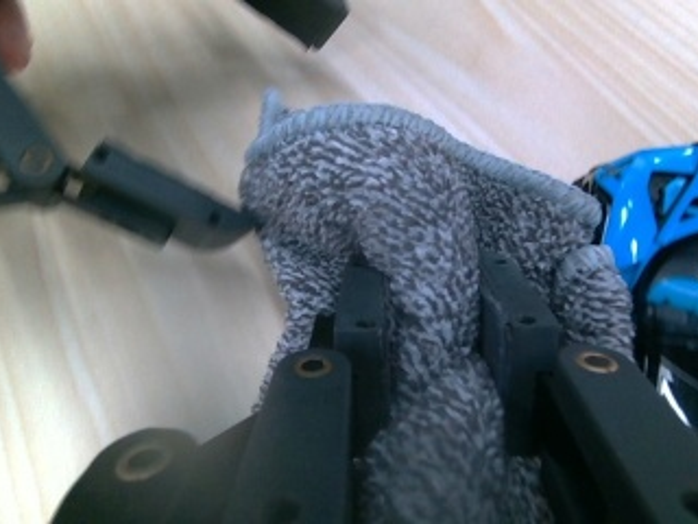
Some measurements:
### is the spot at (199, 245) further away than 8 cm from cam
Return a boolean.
true

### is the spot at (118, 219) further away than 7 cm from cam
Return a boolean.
true

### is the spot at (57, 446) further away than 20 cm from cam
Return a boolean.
false

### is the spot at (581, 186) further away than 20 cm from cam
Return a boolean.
false

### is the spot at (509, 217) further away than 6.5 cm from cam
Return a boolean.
true

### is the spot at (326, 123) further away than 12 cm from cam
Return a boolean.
false

